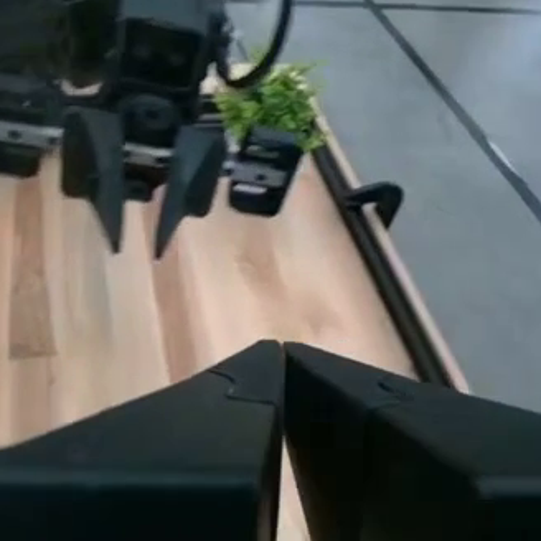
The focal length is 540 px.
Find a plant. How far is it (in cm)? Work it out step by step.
Location: (272, 106)
Edge pixels: (222, 118), (311, 106)
Apparent size = √((311 − 222)² + (118 − 106)²) = 90 px
Physical size ≈ 8.8 cm
Distance = focal length × physical size ÷ apparent size = 540 × 8.8 ÷ 90 = 52.8 cm
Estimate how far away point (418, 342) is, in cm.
50.3
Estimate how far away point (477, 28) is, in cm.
291.8
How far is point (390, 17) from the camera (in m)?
2.866
